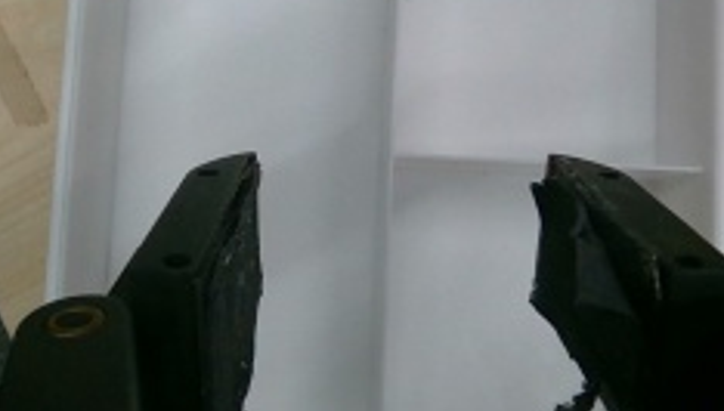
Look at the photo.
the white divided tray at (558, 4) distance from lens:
18.7 centimetres
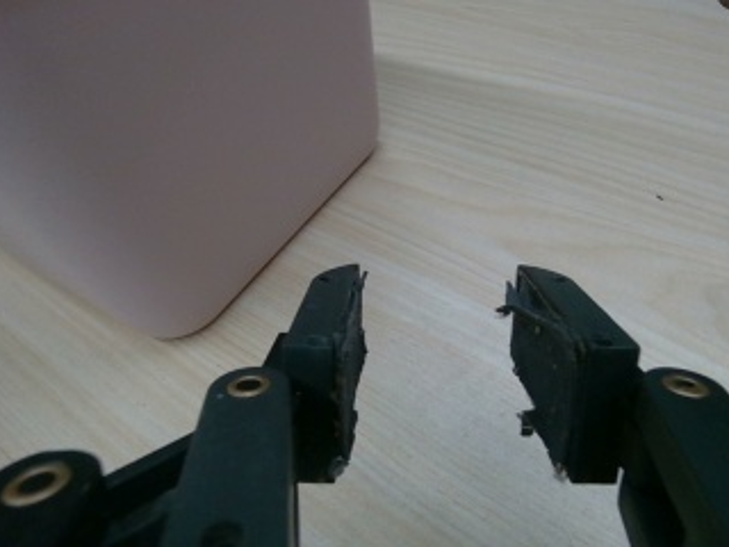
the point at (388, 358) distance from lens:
17.2 centimetres
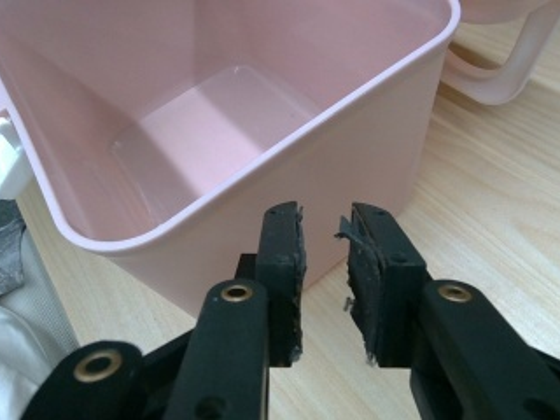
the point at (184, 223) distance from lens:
11.0 centimetres
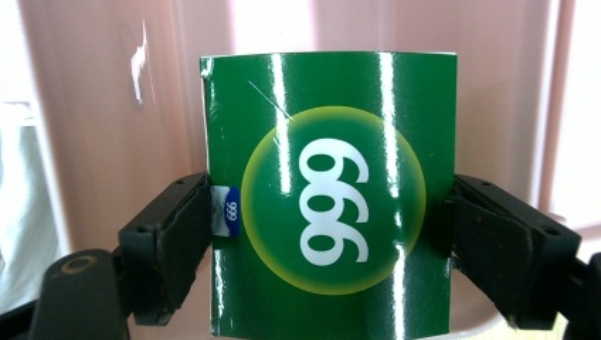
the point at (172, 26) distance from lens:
20.1 centimetres
